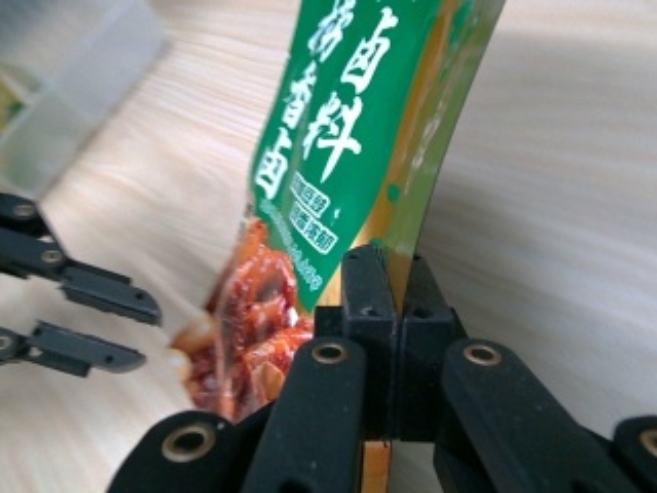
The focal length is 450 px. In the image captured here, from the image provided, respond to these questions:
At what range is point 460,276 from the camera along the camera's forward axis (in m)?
0.185

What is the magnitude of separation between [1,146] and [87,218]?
3.09 inches

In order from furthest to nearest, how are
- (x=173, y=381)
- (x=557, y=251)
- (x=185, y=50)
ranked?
(x=185, y=50), (x=173, y=381), (x=557, y=251)

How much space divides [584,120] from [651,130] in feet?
0.085

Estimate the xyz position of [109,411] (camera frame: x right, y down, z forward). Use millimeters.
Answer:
(-112, 85, 228)

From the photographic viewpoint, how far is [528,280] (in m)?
0.172

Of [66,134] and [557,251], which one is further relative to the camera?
[66,134]

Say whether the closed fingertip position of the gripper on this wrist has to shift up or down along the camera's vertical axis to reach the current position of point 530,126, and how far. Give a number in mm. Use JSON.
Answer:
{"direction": "up", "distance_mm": 64}

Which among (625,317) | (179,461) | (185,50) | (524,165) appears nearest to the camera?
(179,461)

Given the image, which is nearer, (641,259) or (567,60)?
(641,259)

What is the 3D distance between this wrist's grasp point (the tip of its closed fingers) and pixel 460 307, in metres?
0.081

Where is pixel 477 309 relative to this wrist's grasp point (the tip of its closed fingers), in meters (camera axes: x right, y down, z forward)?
(0.049, 0.016, 0.063)

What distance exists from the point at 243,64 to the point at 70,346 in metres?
0.242

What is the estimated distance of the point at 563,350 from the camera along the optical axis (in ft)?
0.511

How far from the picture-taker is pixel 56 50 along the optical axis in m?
0.438

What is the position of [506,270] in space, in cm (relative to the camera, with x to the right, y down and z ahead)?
(7.1, 0.9, 17.7)

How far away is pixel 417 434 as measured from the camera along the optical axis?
0.264 feet

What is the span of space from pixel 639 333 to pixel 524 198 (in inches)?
2.67

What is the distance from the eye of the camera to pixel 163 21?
1.395 feet

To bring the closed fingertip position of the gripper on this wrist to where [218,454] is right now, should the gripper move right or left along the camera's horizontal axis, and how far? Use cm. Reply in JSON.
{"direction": "left", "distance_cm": 2.3}

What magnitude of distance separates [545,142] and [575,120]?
1.7 cm

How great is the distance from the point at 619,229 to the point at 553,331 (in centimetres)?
4.8

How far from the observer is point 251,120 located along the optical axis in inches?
11.59

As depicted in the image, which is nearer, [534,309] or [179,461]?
[179,461]

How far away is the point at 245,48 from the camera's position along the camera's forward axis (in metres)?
0.341

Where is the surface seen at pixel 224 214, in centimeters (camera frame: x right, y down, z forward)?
(-6.1, -1.9, 26.2)

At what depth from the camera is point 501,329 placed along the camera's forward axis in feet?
0.549
